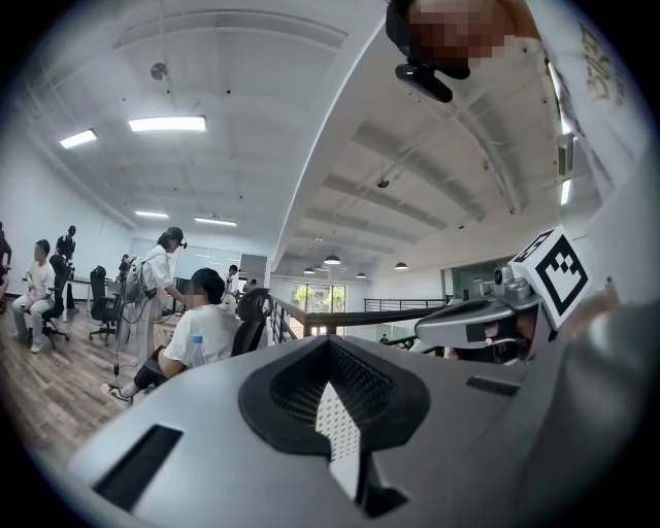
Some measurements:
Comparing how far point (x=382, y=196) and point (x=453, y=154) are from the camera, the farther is point (x=382, y=196).
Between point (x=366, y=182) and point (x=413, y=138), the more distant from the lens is point (x=366, y=182).
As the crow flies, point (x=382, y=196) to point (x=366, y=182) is 0.83 m.
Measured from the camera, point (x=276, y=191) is 3.76 m away.
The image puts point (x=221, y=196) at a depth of 3.80 m.
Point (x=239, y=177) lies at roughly 3.17 m from the camera.
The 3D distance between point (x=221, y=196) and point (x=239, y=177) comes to 1.17 m.
